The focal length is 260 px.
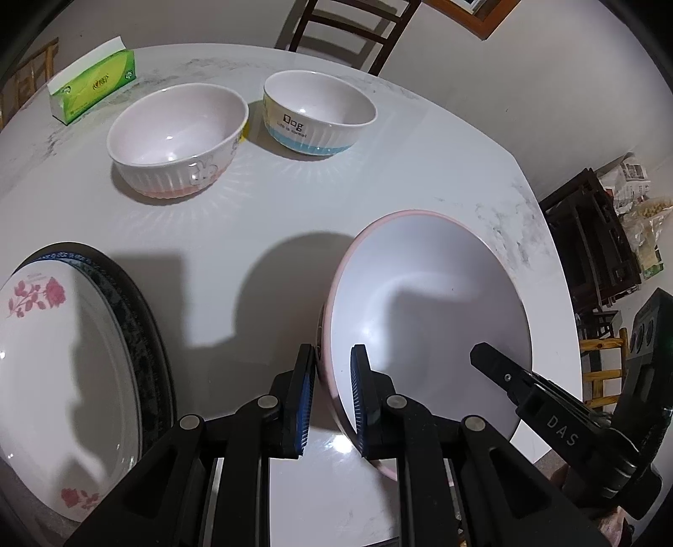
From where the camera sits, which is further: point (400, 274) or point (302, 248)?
point (302, 248)

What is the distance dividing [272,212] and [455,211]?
0.230 meters

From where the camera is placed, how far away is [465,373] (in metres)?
0.168

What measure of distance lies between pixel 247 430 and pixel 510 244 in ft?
1.358

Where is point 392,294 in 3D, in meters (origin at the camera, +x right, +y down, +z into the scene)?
(0.040, 0.006, 0.181)

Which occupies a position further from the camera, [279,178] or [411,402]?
[279,178]

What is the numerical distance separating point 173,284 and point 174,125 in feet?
0.492

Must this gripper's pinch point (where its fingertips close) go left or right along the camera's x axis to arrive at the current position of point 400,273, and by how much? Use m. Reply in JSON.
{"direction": "right", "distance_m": 0.045}

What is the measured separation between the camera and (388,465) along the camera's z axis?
8.7cm

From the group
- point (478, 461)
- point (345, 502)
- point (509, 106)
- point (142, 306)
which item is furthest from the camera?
point (509, 106)

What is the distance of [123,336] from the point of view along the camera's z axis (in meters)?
0.099

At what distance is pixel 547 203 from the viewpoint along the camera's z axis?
1.515m

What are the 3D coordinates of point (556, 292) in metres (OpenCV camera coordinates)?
(0.419, 0.012, 0.359)

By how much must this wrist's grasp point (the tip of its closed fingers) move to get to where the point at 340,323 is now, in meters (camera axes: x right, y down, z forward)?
(0.003, -0.012, 0.026)

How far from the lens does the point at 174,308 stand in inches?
5.94

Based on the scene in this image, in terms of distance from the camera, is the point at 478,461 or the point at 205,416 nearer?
the point at 478,461

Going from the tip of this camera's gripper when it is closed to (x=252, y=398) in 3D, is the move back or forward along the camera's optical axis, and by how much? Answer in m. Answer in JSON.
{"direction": "forward", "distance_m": 0.020}

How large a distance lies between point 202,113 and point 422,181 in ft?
0.858

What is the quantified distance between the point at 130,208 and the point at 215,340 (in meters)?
0.136

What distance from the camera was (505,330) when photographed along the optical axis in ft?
0.508

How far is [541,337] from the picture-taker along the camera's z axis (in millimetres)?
291

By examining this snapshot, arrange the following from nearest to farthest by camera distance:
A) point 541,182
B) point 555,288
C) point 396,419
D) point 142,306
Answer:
point 396,419, point 142,306, point 555,288, point 541,182

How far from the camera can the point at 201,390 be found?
140 mm

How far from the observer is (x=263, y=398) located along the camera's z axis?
0.255 ft

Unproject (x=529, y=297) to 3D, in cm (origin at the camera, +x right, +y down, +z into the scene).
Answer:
(28.9, 1.7, 30.6)

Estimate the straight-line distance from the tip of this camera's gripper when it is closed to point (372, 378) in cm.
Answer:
4.2
